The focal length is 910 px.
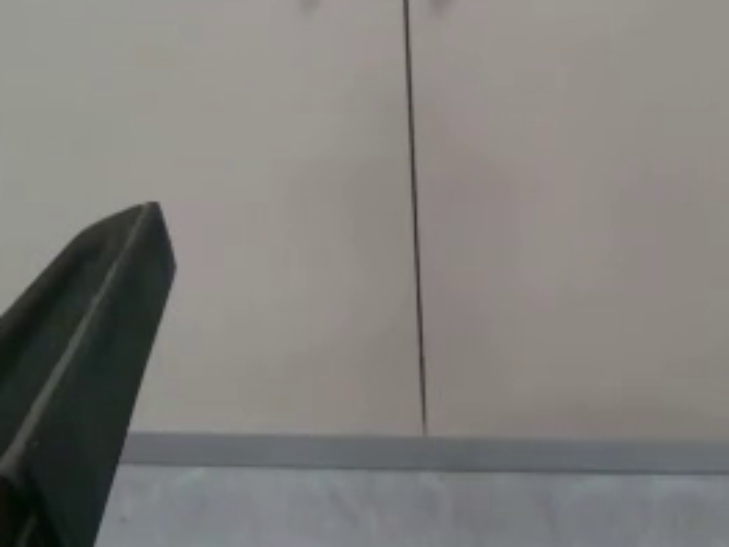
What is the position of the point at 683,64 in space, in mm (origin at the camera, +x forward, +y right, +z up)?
(568, 206, 135)

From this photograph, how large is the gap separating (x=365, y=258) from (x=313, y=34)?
18.3 centimetres

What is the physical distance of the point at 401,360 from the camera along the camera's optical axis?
75.6 centimetres

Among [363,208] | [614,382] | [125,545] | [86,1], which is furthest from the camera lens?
[125,545]

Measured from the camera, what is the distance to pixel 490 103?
0.600m

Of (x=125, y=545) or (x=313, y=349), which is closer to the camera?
(x=313, y=349)

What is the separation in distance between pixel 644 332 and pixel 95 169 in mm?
440

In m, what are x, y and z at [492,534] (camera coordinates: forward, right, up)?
(0.852, 0.122, -0.251)

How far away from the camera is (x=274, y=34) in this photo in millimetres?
585

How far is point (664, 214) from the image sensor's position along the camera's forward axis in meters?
0.641

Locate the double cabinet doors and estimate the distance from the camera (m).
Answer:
(401, 64), 0.590 m

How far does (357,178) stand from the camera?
2.120 ft

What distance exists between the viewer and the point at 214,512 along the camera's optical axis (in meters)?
0.894

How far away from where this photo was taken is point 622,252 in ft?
2.185

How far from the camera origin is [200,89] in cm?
61.4

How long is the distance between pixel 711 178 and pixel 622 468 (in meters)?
0.375

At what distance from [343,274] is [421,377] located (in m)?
0.125
